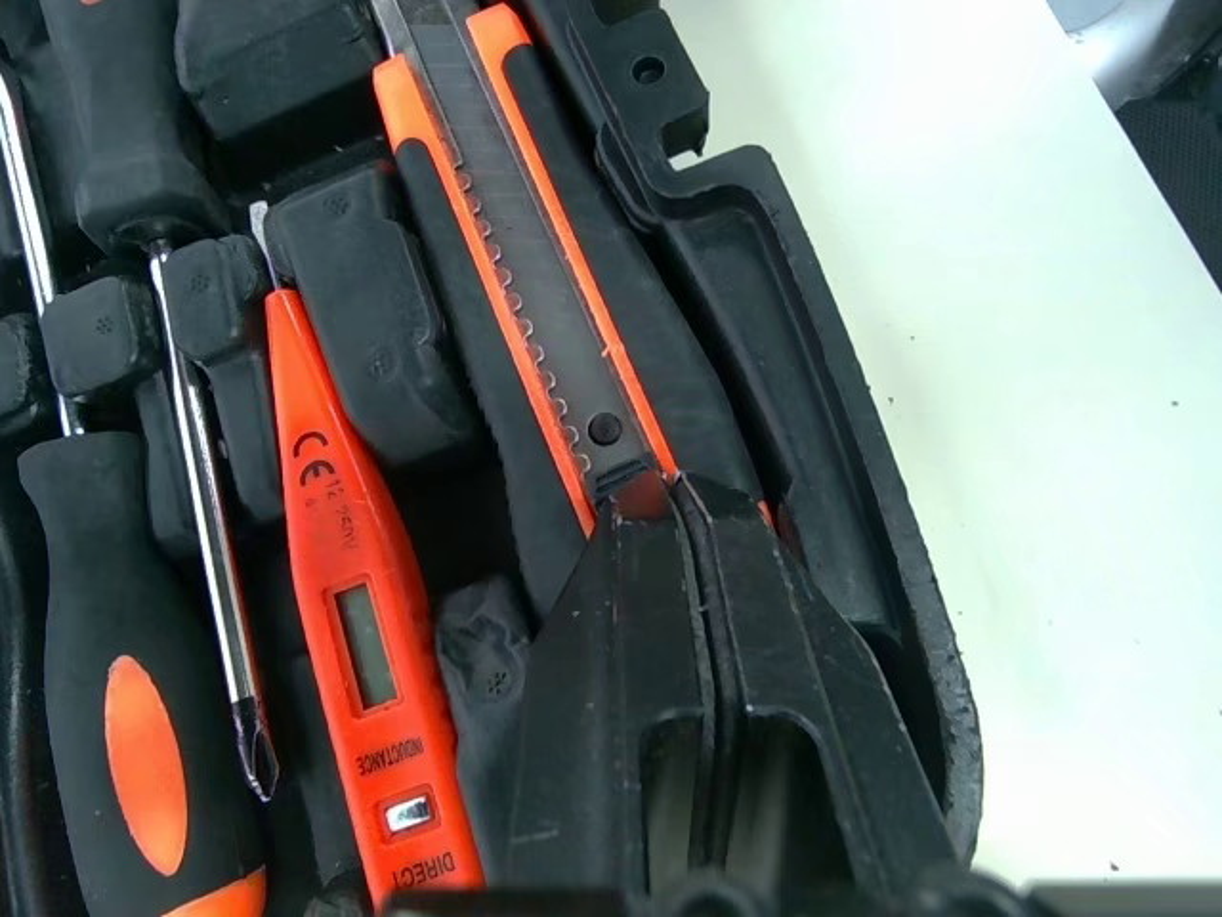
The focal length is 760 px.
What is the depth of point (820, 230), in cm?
13.4
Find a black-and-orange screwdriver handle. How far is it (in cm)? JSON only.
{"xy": [163, 835], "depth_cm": 10.5}
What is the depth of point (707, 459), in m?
0.106
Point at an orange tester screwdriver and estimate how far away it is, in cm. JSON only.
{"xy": [363, 600], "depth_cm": 11.1}
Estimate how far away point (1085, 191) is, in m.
0.128
